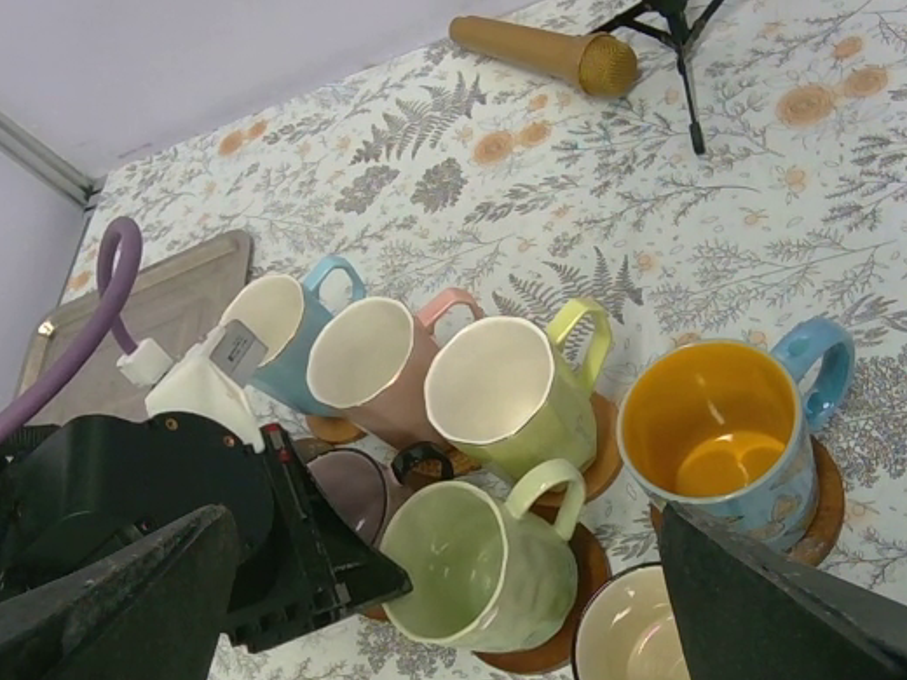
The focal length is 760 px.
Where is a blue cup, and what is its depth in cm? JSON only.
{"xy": [717, 417], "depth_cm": 43.4}
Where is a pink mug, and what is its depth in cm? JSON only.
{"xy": [374, 351], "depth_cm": 50.6}
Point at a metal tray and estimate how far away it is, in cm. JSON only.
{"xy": [189, 286], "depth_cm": 82.7}
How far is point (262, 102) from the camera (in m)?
0.93
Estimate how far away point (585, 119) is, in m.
0.65
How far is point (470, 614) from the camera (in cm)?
44.4
